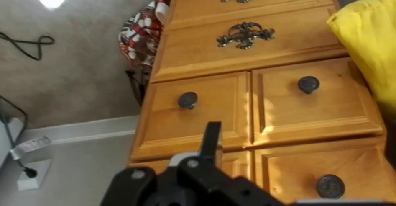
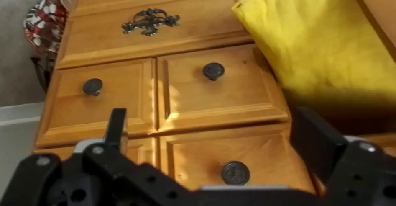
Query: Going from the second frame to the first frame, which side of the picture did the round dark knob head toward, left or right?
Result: right
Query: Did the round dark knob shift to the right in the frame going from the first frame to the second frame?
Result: no
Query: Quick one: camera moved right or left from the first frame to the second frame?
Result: right
